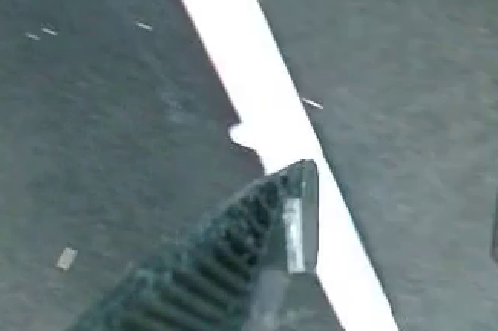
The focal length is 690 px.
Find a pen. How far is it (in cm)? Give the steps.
Pixel: (241, 46)
Edges: (234, 109), (293, 84)
Size in the image = sqrt((293 - 234)^2 + (109 - 84)^2) = 64 px
True size ≈ 1.6 cm
Distance from the camera = focal length * true size / size in the image = 690 * 1.6 / 64 = 17.2 cm
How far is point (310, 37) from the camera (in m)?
0.17
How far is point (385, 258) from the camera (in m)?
0.19
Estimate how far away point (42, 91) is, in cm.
17.4
